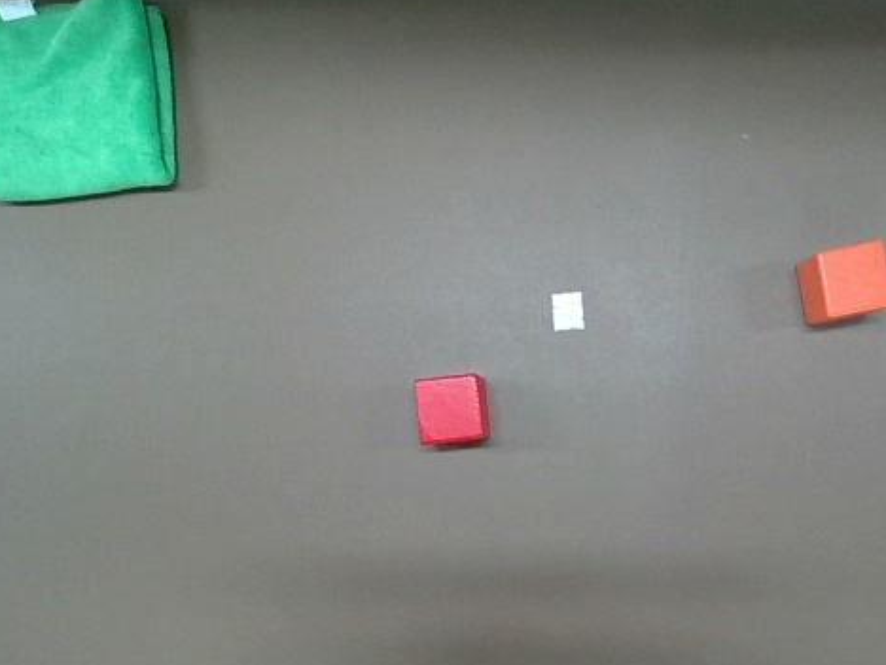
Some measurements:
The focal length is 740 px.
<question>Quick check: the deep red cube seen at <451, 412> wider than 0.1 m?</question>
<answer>nope</answer>
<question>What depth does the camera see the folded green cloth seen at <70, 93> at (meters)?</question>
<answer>Estimated at 0.581 m.</answer>
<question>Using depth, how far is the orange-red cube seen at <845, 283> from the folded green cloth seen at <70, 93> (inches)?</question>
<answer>About 24.4 in, straight-line.</answer>
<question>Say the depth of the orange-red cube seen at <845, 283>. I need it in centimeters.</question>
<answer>It's 53.3 cm away.</answer>
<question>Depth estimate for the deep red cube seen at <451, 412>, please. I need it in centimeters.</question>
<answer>The camera is 55.1 cm from the deep red cube seen at <451, 412>.</answer>
